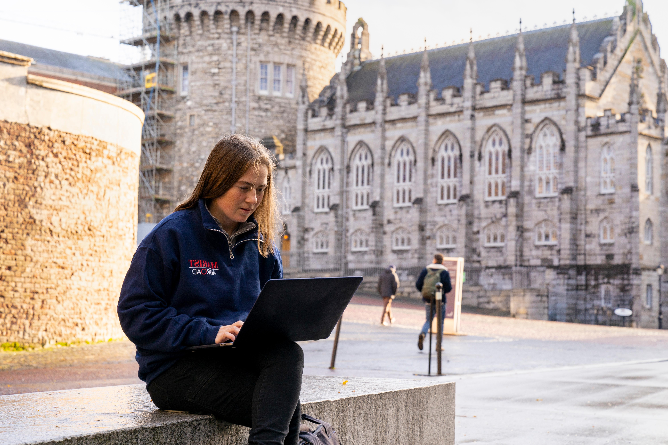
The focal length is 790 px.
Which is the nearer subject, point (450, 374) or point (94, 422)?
point (94, 422)

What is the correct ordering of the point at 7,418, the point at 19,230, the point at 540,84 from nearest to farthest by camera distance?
the point at 7,418 < the point at 19,230 < the point at 540,84

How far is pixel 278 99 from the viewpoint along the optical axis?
46125 millimetres

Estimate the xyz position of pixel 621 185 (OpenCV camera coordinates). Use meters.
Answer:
(12.63, -1.61, 34.78)

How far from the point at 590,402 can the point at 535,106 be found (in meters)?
31.0

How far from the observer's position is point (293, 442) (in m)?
3.26

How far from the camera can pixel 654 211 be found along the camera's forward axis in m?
35.8

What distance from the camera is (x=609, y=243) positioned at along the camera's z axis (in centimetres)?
3475

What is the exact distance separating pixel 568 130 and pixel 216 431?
34669 mm

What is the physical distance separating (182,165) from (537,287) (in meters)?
22.4

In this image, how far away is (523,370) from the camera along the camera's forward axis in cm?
1155

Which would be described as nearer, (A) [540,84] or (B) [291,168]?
(A) [540,84]

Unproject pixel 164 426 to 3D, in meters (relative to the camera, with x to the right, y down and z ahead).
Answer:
(-0.70, 0.84, 3.25)

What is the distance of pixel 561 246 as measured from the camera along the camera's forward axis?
35.3 m

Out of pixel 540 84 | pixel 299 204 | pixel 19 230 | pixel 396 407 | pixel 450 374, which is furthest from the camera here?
pixel 299 204

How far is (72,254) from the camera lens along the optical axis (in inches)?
549

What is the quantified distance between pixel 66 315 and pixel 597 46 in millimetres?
32352

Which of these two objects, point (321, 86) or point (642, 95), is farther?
point (321, 86)

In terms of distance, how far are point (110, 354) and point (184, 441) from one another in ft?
32.9

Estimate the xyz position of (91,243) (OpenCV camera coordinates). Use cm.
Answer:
(-439, 38, 1435)

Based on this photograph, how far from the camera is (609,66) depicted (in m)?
37.8

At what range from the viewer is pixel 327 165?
4394 centimetres

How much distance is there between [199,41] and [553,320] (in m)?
25.4
